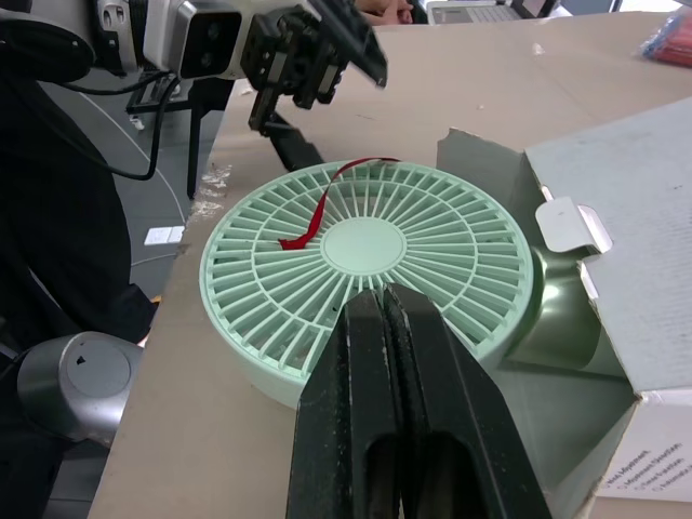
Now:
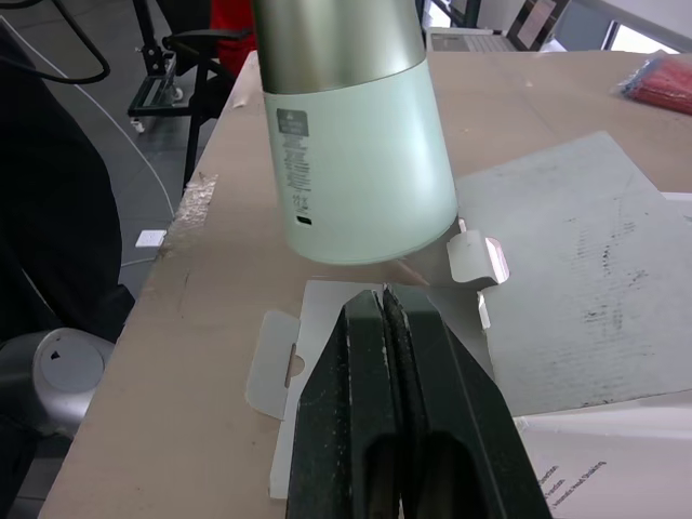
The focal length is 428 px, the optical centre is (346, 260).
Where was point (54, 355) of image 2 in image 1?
[80, 360]
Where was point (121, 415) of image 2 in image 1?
[159, 421]
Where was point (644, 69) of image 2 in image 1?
[667, 28]
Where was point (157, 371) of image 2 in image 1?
[191, 373]
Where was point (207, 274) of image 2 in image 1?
hidden
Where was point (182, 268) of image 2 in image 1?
hidden
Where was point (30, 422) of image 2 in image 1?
[61, 429]
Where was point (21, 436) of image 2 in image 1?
[52, 443]
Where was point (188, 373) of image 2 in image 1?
[224, 374]
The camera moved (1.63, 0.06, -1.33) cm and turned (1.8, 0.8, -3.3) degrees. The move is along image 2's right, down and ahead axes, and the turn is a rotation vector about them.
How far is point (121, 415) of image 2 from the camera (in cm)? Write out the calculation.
Same point in image 1: (159, 421)
Lens distortion: small
With the camera's turn undone = (159, 421) rotated by (-1.8, -0.8, 3.3) degrees = (140, 426)
Shift in x = 140 − 121 = 19 px
Pixels from centre = 140 − 346 = -206 px
Depth = (focal length × move right − pixels from centre × move ahead) / shift = (428 × 1.63 − (-206) × (-1.33)) / 19 = (697.64 − 273.98) / 19 = 423.66 / 19 = 22.3 cm
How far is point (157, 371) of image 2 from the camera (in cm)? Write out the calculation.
Same point in image 1: (191, 373)
Lens distortion: small
With the camera's turn undone = (191, 373) rotated by (-1.8, -0.8, 3.3) degrees = (176, 379)
Shift in x = 176 − 157 = 19 px
Pixels from centre = 176 − 346 = -170 px
Depth = (focal length × move right − pixels from centre × move ahead) / shift = (428 × 1.63 − (-170) × (-1.33)) / 19 = (697.64 − 226.1) / 19 = 471.54 / 19 = 24.8 cm
